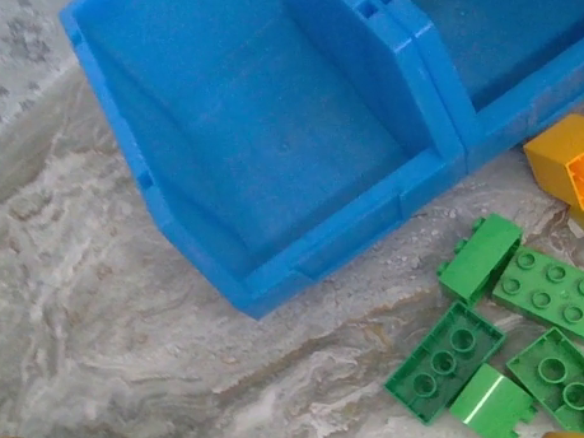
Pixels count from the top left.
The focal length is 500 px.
Could you work out how the small green brick seen at (x=490, y=405) must move to reach the blue tray seen at (x=289, y=108), in terms of the camera's left/right, up/down and forward/back?
A) left: 9.8 centimetres, down: 19.2 centimetres, forward: 12.8 centimetres B) right: 9.8 centimetres, down: 19.2 centimetres, forward: 12.8 centimetres C) left: 9.8 centimetres, up: 19.2 centimetres, forward: 12.8 centimetres D) right: 9.8 centimetres, up: 19.2 centimetres, forward: 12.8 centimetres
Answer: C) left: 9.8 centimetres, up: 19.2 centimetres, forward: 12.8 centimetres
In this gripper camera view, is the small green brick seen at (x=490, y=405) too wide to fit between fingers that open to 2 centimetres?
A) Yes B) No
Answer: A) Yes
From the camera's view, to reach the blue tray seen at (x=289, y=108), which way must the bigger green brick seen at (x=462, y=341) travel horizontally?
A) left B) right
Answer: A) left
Moving the blue tray seen at (x=289, y=108) toward the bigger green brick seen at (x=462, y=341): up or down, as seen in the picture?
A) up B) down
Answer: B) down
